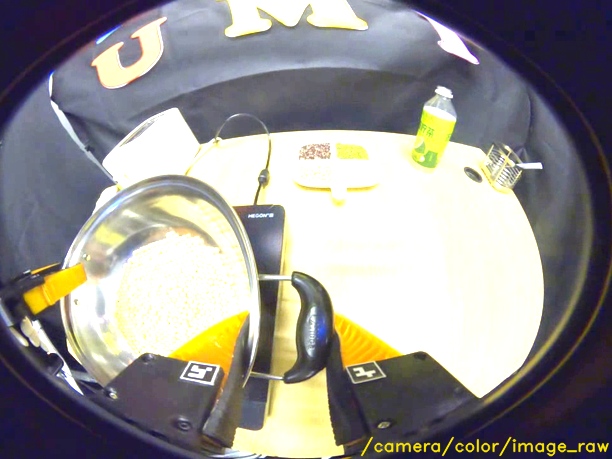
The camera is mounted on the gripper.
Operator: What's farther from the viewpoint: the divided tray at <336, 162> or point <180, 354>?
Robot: divided tray at <336, 162>
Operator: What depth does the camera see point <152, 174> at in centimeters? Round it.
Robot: 30
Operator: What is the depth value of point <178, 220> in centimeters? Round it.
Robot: 20
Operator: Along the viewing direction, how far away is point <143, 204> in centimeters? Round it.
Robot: 18
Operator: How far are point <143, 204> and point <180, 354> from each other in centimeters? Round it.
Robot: 20
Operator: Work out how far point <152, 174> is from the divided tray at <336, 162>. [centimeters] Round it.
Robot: 35
